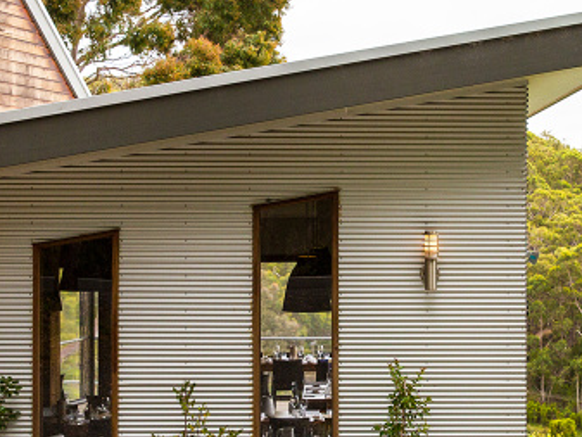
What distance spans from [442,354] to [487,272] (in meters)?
0.54

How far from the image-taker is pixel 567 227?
4472cm

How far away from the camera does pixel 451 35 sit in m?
5.22

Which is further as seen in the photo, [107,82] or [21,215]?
[107,82]

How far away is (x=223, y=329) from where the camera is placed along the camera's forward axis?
5.91 meters

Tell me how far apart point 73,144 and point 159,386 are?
1.45m

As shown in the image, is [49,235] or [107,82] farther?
[107,82]

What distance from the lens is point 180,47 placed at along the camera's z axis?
2180cm

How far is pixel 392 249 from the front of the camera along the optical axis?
5.77m

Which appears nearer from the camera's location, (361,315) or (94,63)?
(361,315)

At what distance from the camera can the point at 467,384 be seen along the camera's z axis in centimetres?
566

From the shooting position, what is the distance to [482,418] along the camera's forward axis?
18.5ft

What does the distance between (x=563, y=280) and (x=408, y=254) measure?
132 feet

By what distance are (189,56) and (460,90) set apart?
15.9 m

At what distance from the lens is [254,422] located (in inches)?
230

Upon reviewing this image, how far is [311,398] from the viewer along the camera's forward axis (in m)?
5.82

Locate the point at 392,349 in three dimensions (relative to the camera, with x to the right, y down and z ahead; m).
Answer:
(0.58, 0.75, 5.73)

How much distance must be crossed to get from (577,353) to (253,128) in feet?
134

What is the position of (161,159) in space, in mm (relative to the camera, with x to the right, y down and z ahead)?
(-730, -338, 5993)

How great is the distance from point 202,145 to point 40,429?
1855mm

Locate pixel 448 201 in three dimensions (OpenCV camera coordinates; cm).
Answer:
(90, -10, 573)
